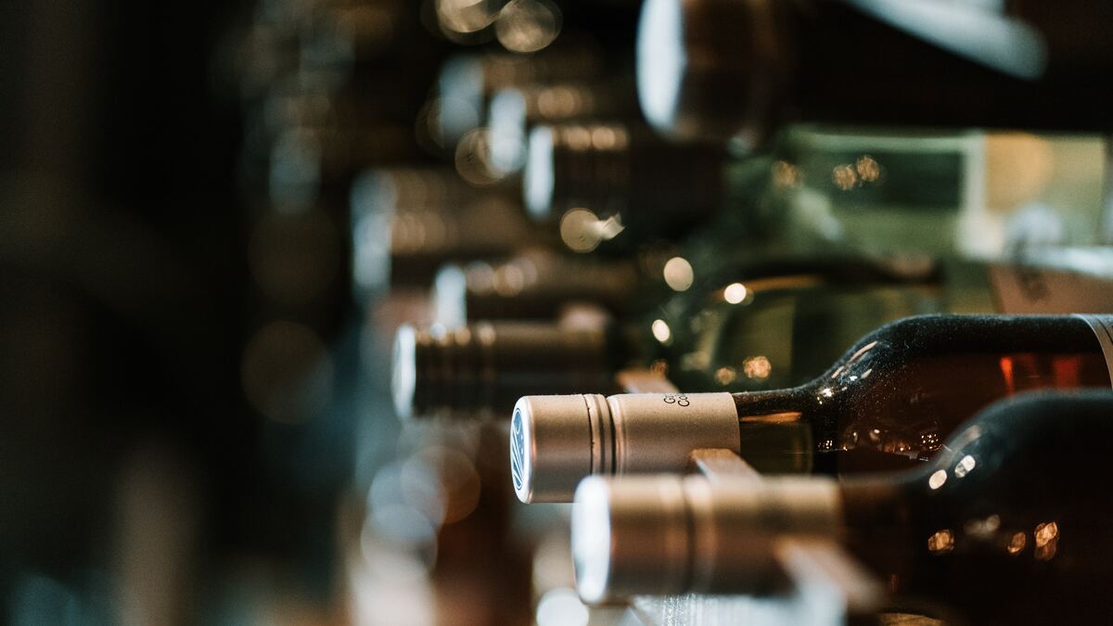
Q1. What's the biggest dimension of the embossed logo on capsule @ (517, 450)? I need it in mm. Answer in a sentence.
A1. A ruler laid along the embossed logo on capsule @ (517, 450) would read about 21mm.

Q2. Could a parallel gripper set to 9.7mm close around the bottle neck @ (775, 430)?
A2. No

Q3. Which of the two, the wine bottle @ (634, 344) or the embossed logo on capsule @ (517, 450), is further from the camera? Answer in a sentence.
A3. For the wine bottle @ (634, 344) versus the embossed logo on capsule @ (517, 450), the deeper object is the wine bottle.

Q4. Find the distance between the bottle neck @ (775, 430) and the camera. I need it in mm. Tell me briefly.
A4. The bottle neck @ (775, 430) lies at roughly 454mm from the camera.

